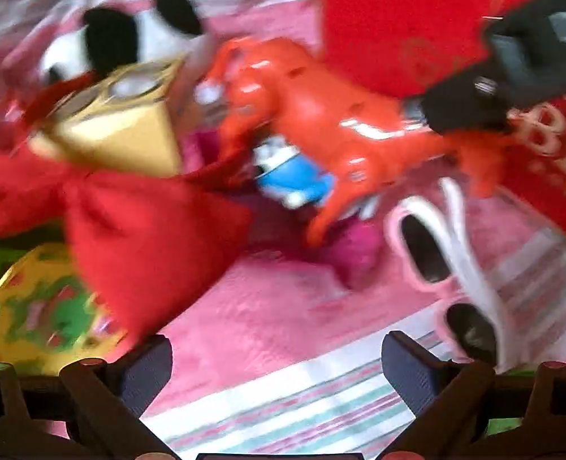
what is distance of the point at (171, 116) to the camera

approximately 249 millimeters

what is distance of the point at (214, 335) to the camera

approximately 246 millimeters

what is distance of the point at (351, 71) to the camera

approximately 333 millimeters

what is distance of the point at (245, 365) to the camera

approximately 235 millimeters

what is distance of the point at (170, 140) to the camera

approximately 250 millimeters

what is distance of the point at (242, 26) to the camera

approximately 467 millimeters

